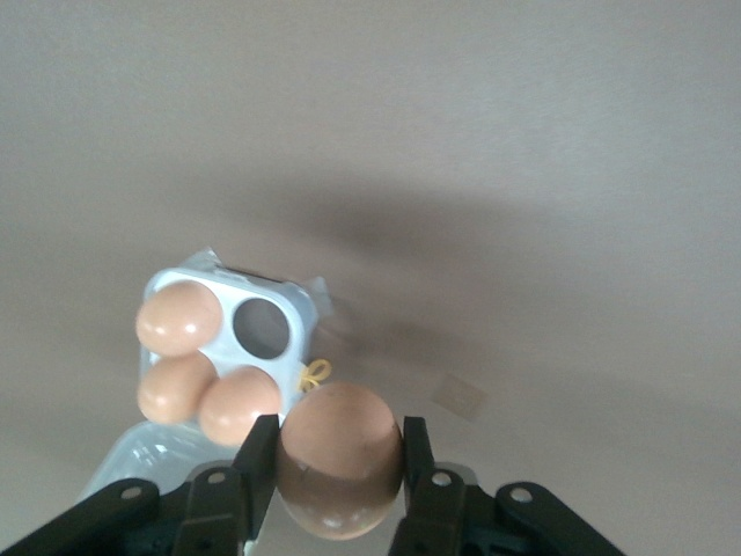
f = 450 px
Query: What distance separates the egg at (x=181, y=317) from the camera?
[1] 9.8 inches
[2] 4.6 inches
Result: 1
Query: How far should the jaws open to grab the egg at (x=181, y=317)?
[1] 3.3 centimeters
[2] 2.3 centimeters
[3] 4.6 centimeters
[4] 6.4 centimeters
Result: 3
